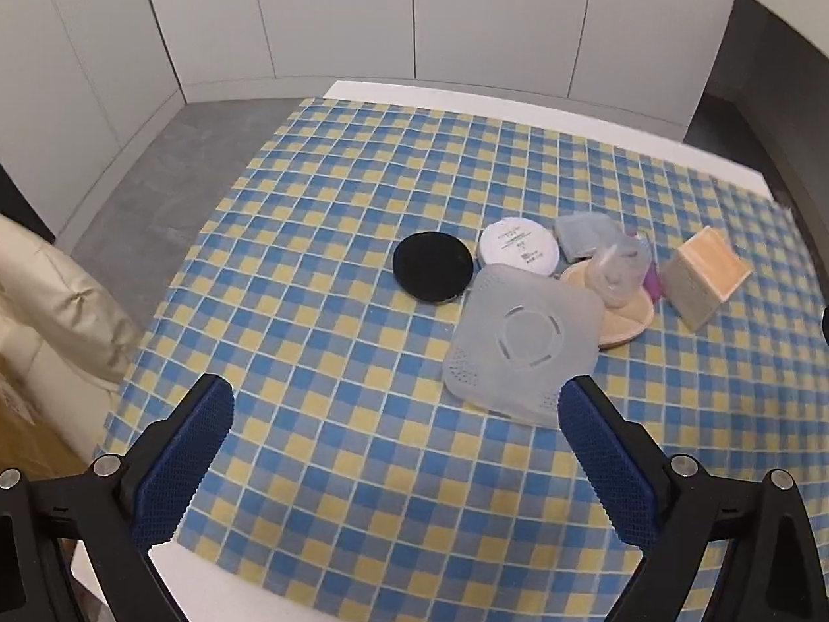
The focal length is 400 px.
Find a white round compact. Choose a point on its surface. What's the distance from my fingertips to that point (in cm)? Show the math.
Where the fingertips would meet: pixel (394, 371), depth ≈ 13.1 cm
White round compact: pixel (520, 244), depth ≈ 26.5 cm
Forward = object depth − fingertip depth = 26.5 − 13.1 = 13.4 cm
Right of the fingertips ≈ 8.6 cm
Down from the fingertips ≈ -5.0 cm
Total distance = √(forward² + right² + down²) = √(13.4² + 8.6² + (-5.0)²) = 16.7 cm
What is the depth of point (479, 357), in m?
0.206
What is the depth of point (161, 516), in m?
0.062
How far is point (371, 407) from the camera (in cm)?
22.1
